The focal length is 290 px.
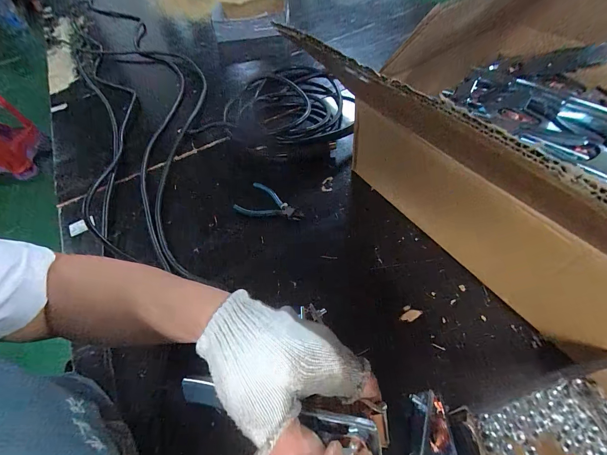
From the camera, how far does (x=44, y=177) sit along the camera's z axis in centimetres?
194.1

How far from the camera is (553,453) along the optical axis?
0.29 meters

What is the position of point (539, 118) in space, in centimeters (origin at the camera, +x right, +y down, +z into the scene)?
(36.9, -17.0, 45.4)

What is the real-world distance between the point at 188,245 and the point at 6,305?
0.27 metres

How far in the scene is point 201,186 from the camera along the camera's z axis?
0.57 meters

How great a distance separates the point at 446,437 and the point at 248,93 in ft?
2.41

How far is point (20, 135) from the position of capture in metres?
1.83

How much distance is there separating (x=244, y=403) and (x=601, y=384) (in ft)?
1.26

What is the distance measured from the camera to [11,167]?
1835mm

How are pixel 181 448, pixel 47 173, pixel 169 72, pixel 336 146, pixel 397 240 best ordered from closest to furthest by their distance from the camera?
pixel 181 448, pixel 397 240, pixel 336 146, pixel 169 72, pixel 47 173

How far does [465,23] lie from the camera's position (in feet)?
1.20

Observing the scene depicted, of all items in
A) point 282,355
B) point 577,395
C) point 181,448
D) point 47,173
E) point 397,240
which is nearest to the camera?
point 282,355

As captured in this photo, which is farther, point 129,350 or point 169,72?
point 169,72

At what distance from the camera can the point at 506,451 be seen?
11.47 inches

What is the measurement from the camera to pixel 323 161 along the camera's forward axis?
587 mm

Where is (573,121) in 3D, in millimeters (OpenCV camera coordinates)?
(412, -162, 443)

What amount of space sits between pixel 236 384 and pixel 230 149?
52.6cm

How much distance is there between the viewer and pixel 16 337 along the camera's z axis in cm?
27.9

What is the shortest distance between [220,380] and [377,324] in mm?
248

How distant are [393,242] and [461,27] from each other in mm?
297

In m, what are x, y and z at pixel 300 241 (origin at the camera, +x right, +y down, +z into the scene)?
(-0.004, 0.023, 0.469)

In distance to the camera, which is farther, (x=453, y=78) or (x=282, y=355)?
(x=453, y=78)

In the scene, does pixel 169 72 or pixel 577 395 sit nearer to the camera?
pixel 577 395
